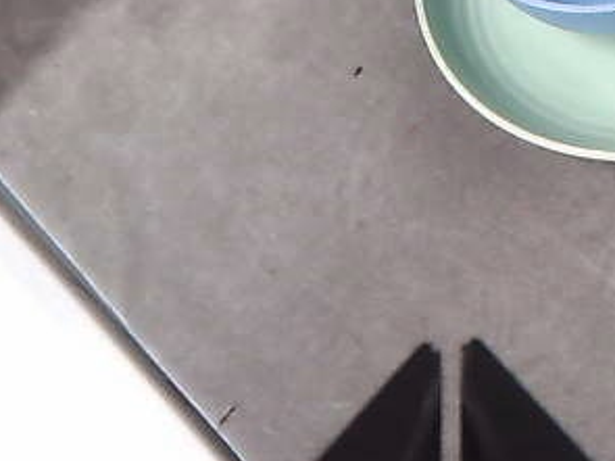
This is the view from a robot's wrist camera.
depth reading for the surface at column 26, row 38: 20.8 in
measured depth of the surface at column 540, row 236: 14.2 in
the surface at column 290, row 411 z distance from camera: 15.2 in
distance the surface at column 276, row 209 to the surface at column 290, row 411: 3.5 in
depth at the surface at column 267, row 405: 15.4 in
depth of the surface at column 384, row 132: 16.1 in
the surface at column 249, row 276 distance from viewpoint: 16.4 in
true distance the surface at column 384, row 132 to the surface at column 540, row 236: 3.5 in
